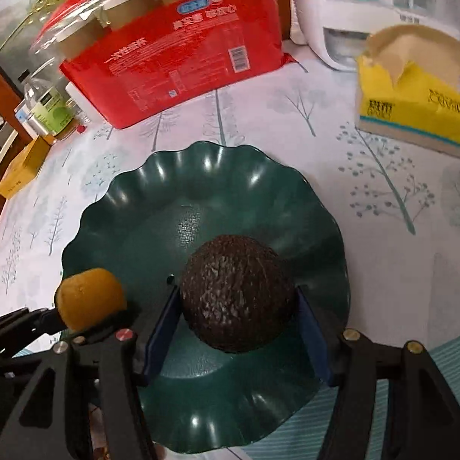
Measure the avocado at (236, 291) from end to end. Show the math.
Real size: about 5.2 cm
Edges: (186, 320), (283, 266)
Size in pixels = sqrt((283 - 186)^2 + (320 - 266)^2) = 111 px
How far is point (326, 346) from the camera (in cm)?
6.8
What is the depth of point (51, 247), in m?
0.23
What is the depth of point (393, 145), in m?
0.17
